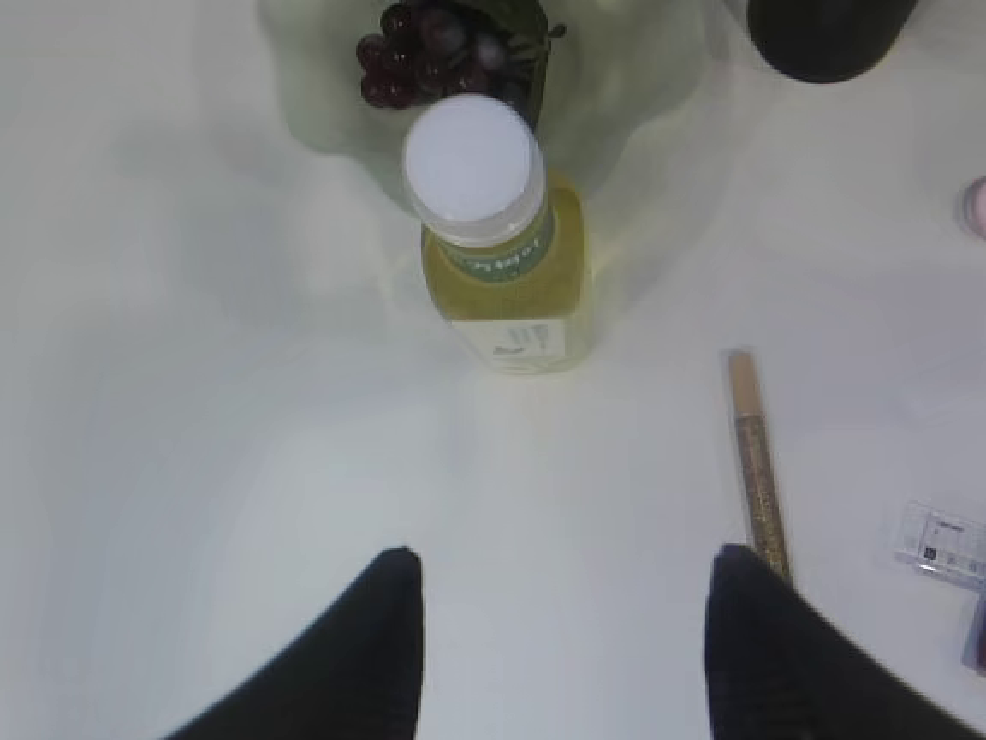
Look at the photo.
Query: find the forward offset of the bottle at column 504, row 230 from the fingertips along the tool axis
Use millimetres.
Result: 147 mm
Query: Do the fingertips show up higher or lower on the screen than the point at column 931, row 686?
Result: higher
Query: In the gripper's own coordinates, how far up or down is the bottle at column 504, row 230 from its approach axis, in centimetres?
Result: 2.6 cm up
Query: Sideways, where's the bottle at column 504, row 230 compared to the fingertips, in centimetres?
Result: 1.6 cm to the left
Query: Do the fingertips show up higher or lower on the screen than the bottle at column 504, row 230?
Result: lower
